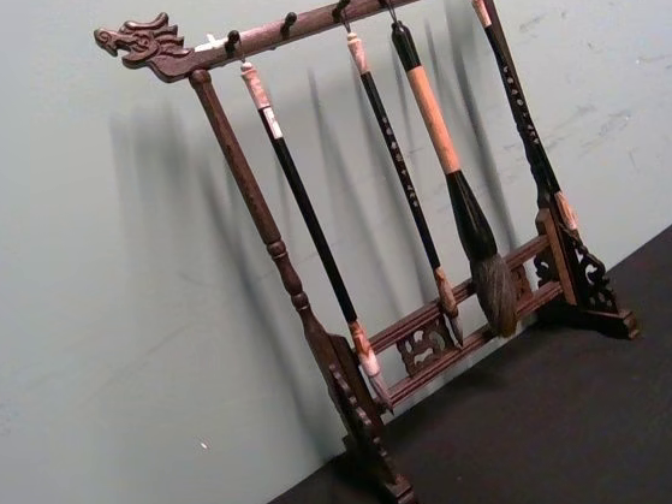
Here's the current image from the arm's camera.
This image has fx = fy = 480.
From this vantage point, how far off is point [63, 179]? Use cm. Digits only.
32.9
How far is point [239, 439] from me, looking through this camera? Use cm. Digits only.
40.2
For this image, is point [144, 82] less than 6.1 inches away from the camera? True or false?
false
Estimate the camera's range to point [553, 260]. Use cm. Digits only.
36.6
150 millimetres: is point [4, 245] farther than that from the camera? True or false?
true
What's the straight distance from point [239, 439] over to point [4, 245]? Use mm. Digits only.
233
